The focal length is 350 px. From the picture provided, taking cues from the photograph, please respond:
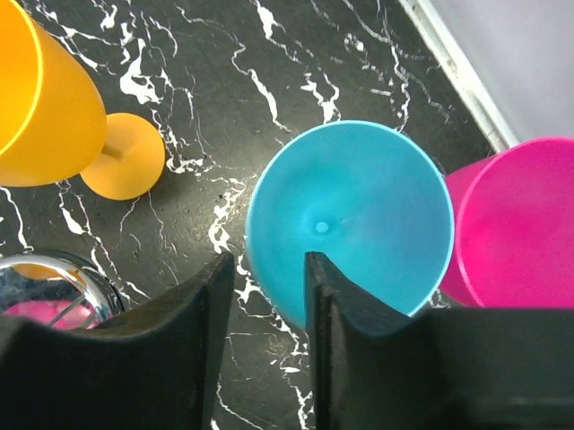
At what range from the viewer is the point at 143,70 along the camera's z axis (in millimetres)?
301

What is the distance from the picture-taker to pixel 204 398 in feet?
0.299

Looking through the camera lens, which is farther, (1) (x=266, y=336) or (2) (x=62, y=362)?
(1) (x=266, y=336)

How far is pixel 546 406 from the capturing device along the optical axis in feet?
0.096

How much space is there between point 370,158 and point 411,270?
5.3 centimetres

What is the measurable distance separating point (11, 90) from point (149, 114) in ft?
0.386

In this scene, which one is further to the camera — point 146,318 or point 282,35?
point 282,35

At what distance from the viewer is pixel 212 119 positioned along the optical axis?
0.990 feet

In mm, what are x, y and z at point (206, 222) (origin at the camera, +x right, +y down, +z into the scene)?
(-69, 4, 299)

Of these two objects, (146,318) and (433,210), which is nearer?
(146,318)

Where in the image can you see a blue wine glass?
[359, 215]

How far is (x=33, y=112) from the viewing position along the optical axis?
0.136 m

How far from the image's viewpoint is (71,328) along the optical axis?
27.7cm

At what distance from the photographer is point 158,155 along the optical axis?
0.297 m

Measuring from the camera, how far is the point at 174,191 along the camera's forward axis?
0.299 metres

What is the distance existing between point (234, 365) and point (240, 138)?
0.192 metres

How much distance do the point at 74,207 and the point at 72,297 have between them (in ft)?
0.248

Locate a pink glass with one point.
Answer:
[520, 224]

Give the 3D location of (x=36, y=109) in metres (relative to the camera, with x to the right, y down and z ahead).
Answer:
(-0.098, -0.043, 0.136)

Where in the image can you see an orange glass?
(45, 116)
